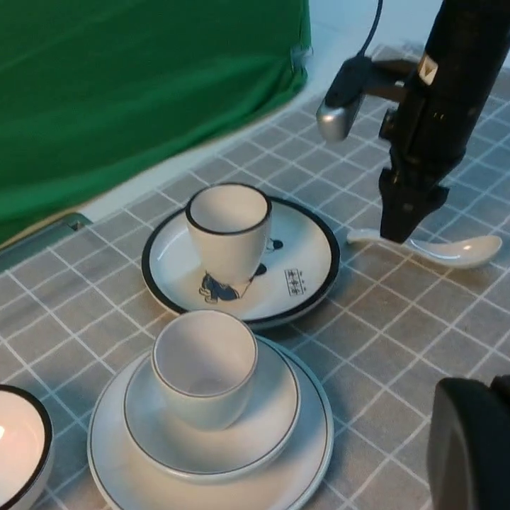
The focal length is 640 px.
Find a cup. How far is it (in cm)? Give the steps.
Location: (204, 351)
Edges: (192, 425), (213, 310)
Span in the image = √((213 - 192)² + (425 - 310)²) = 117 px
Real span ≈ 8.1 cm
Depth = focal length · real span / span in the image = 640 · 8.1 / 117 = 44.3 cm
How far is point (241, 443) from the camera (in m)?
0.46
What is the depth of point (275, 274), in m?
0.61
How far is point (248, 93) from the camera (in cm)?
83.1
